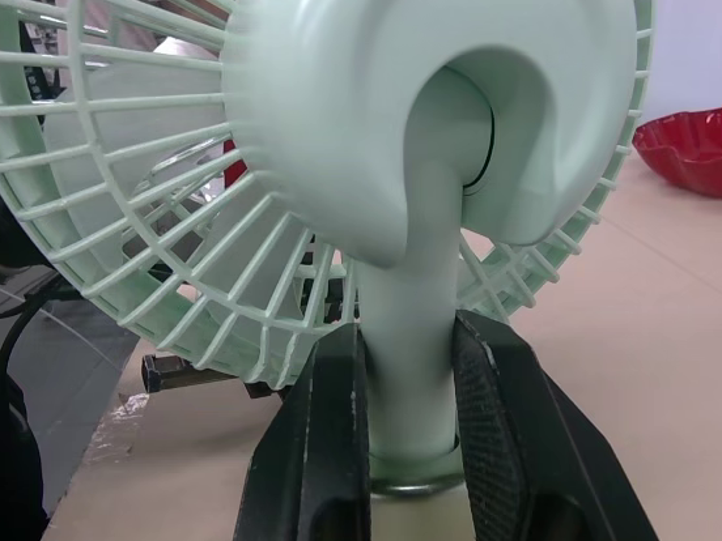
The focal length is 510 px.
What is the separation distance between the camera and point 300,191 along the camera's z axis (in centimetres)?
6.2

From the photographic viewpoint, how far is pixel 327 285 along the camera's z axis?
0.341 ft

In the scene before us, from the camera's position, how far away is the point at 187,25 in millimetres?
80

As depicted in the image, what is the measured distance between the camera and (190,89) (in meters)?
0.092

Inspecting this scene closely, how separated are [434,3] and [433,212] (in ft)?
0.091

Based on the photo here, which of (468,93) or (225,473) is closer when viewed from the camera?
(468,93)

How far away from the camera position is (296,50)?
56 mm

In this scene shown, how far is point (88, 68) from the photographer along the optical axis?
0.293 ft

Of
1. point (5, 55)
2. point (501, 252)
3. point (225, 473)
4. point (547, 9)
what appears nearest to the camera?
point (547, 9)

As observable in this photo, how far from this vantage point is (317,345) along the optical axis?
0.268 feet

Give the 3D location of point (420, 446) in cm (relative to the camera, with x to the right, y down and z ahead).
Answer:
(1.1, 3.4, 9.7)

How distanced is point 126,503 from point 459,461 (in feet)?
0.484

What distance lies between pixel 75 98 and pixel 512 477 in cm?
8.6

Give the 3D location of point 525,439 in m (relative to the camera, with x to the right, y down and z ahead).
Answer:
(0.020, 0.021, 0.061)

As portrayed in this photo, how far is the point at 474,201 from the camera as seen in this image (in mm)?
78

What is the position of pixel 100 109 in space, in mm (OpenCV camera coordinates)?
(-42, -26, 84)

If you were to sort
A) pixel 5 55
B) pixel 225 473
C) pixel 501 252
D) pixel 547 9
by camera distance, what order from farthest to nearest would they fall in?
pixel 225 473
pixel 501 252
pixel 5 55
pixel 547 9

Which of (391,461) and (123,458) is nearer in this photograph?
(391,461)

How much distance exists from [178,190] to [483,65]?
60 millimetres

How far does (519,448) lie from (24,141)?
0.302 feet

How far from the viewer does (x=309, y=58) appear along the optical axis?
56 millimetres

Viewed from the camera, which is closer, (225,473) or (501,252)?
(501,252)

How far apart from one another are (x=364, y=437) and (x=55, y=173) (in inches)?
2.80
